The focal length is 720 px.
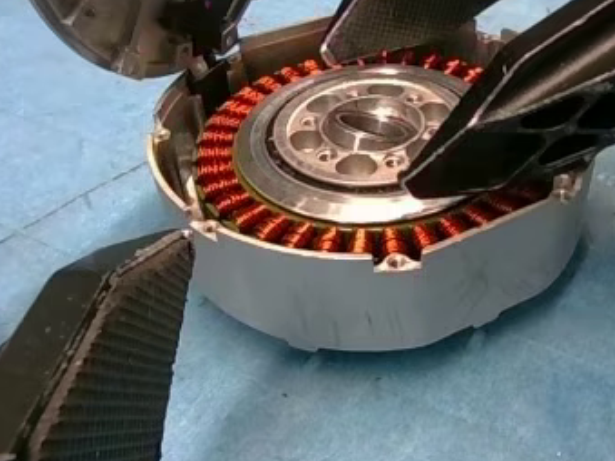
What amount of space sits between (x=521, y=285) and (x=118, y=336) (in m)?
0.081

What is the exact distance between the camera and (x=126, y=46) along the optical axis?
143 mm

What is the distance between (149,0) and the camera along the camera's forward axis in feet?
0.482

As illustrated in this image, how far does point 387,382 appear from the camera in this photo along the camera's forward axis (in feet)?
0.444

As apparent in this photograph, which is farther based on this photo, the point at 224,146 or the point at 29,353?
the point at 224,146

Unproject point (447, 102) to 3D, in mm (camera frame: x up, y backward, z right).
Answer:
(28, -152, 30)

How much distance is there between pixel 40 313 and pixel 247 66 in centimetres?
11.1

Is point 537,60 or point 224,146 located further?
point 224,146

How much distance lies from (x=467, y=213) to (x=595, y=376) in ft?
0.131

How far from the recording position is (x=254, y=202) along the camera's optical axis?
14.1cm

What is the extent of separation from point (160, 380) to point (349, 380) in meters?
0.052

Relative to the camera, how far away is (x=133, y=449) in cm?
8.3

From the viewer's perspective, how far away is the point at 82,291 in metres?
0.078

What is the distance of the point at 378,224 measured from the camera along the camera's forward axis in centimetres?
12.9

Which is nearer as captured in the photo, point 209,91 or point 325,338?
point 325,338

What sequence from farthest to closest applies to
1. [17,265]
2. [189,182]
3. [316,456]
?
[17,265]
[189,182]
[316,456]

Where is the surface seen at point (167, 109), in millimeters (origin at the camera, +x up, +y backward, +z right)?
(26, -155, -30)

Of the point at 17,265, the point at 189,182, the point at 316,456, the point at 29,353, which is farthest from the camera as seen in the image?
the point at 17,265

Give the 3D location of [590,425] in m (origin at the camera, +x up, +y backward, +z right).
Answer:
(-0.035, -0.123, 0.050)

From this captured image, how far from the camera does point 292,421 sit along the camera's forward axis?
0.131 meters

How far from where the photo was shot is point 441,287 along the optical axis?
0.401 feet

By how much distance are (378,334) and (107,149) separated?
0.112m
